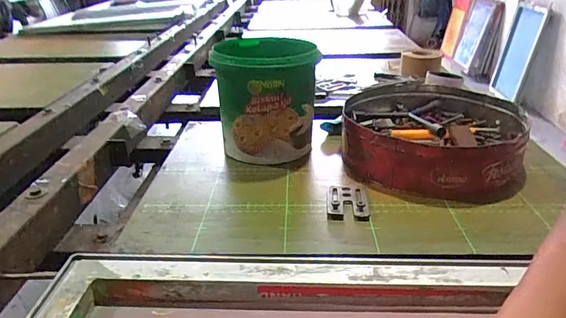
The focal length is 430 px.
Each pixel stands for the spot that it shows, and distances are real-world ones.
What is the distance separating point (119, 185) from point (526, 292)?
106.1 centimetres

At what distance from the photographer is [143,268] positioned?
15.85 inches

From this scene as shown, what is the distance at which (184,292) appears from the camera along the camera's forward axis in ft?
1.295

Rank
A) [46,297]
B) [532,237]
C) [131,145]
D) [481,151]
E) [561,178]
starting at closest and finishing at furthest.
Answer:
1. [46,297]
2. [532,237]
3. [481,151]
4. [561,178]
5. [131,145]

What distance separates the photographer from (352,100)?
717 mm

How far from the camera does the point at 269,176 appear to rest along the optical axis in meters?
0.631

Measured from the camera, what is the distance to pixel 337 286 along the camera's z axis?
38.5 centimetres

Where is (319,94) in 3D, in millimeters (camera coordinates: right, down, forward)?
(77, -136, 920)

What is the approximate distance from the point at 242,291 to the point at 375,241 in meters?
0.171

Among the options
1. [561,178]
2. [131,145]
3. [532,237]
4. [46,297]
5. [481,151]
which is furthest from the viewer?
[131,145]

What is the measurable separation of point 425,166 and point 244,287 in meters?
0.284

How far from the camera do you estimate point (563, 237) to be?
322 mm

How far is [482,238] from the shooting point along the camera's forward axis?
48.4 cm

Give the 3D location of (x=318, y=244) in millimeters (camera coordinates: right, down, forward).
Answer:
(40, 95, 481)

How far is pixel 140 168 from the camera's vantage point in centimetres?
81.2

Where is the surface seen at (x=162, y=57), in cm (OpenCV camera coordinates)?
(-38.1, -32.1, 136.2)

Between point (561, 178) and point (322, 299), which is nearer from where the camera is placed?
point (322, 299)

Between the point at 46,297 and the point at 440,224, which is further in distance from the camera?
the point at 440,224

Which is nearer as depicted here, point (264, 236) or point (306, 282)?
point (306, 282)

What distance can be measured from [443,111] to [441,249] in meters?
0.333

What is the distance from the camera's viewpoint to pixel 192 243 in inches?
19.38

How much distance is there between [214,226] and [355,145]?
0.772 feet
